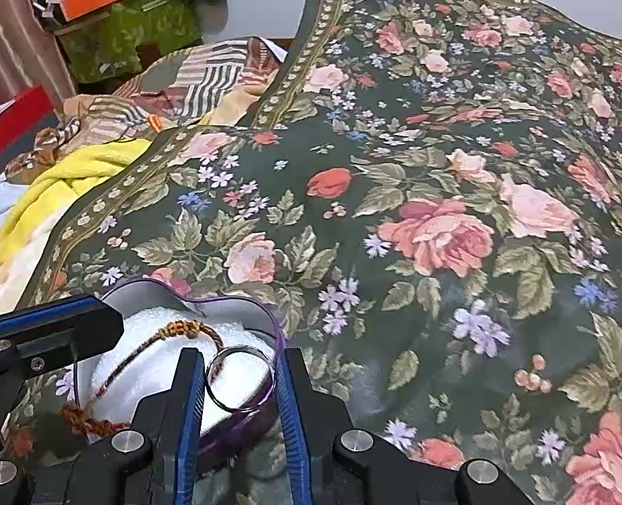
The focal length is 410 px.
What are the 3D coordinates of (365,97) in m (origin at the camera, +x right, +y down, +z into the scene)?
(0.073, -0.191, 0.488)

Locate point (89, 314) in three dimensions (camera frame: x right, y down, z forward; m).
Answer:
(-0.075, 0.022, 0.127)

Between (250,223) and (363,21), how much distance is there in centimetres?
44.8

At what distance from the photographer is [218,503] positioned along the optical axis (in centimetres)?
15.0

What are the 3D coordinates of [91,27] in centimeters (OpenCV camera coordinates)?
(-77.5, -85.5, 122.1)

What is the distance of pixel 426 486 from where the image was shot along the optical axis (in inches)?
2.70

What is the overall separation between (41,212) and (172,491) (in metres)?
0.421

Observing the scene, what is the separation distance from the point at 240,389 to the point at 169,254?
12.3 cm

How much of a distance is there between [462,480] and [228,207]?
23.6cm

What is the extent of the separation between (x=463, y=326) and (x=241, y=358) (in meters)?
0.102

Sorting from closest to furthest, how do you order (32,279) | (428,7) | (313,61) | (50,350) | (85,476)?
(85,476) → (50,350) → (32,279) → (313,61) → (428,7)

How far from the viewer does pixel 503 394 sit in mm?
167

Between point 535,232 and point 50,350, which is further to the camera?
point 535,232

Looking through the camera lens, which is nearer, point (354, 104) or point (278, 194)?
point (278, 194)

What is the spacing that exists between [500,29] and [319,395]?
0.690m

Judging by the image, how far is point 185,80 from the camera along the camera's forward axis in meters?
0.953

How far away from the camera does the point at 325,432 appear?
0.083m

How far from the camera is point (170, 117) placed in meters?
0.823

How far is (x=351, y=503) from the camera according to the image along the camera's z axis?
6.5 centimetres

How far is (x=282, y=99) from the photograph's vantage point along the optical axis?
0.497 m

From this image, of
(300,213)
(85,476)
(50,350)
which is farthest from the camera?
(300,213)

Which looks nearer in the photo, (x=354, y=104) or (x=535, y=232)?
(x=535, y=232)

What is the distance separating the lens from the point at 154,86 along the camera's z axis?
96.1 centimetres
